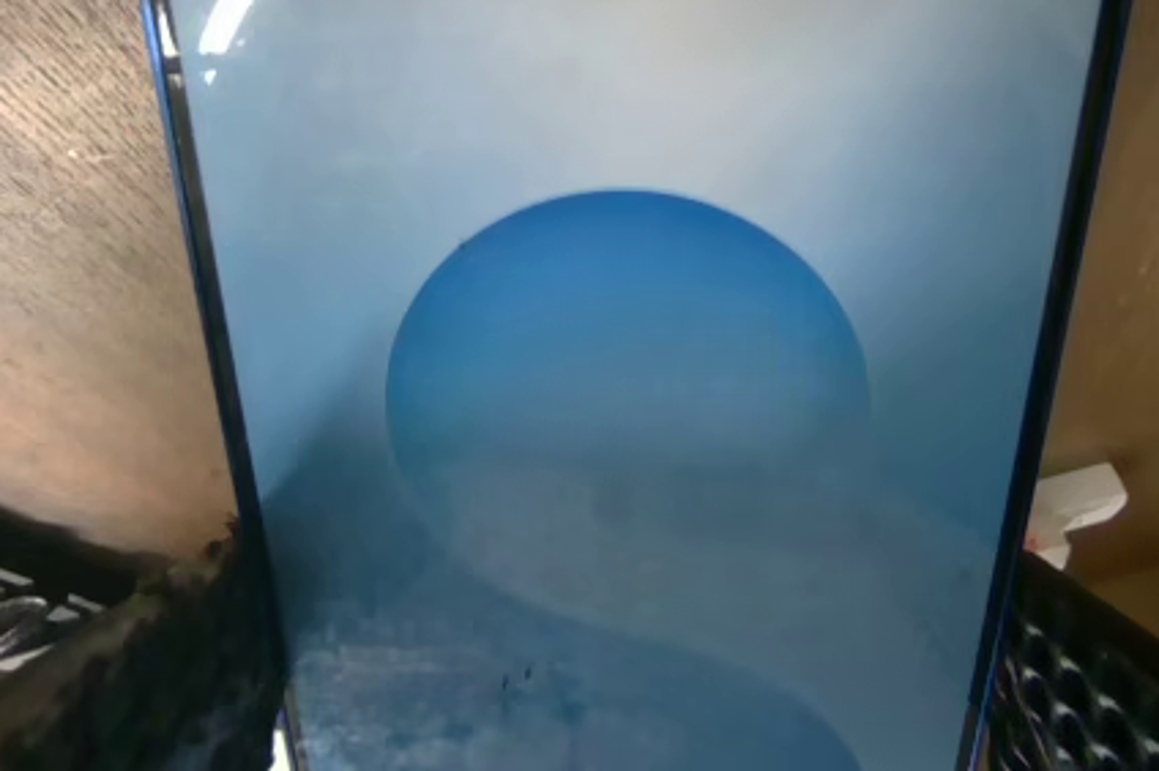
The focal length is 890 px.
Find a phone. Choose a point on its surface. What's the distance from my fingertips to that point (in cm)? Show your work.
Where the fingertips would meet: pixel (640, 594), depth ≈ 9.5 cm
Phone: pixel (632, 83), depth ≈ 7.2 cm
Ahead = object depth − fingertip depth = 7.2 − 9.5 = -2.3 cm
Right of the fingertips ≈ 0.0 cm
Down from the fingertips ≈ -5.0 cm
Straight-line distance = √(ahead² + right² + down²) = √((-2.3)² + 0.0² + (-5.0)²) = 5.5 cm
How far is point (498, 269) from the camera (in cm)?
7.7
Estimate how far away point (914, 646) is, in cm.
9.1
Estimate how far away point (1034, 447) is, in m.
0.083
